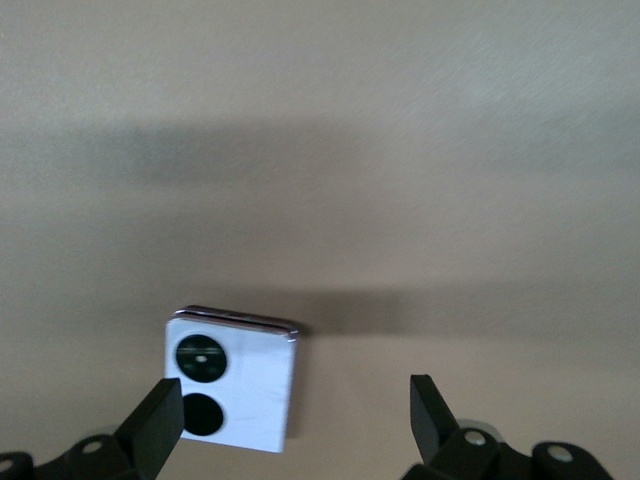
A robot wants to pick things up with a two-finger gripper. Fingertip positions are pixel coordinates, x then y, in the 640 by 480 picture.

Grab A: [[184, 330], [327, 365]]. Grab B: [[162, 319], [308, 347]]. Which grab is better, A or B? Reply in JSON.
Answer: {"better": "B", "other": "finger_hits_object"}

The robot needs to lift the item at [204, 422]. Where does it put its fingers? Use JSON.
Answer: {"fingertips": [[160, 365], [305, 386]]}

